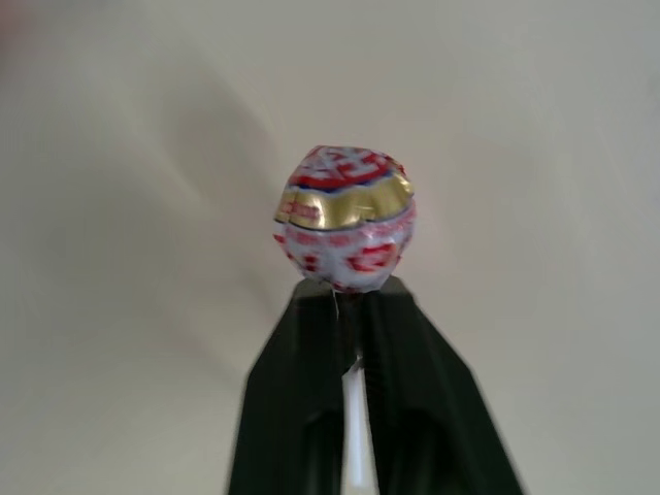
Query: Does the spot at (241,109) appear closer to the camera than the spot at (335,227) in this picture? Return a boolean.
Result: False
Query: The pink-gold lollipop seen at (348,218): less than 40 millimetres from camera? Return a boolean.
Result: False
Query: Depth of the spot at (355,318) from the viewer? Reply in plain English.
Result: 82 millimetres or so.
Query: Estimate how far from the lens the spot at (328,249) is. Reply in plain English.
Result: Close to 72 millimetres.
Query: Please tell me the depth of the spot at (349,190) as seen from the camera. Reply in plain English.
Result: Looks like 73 millimetres.
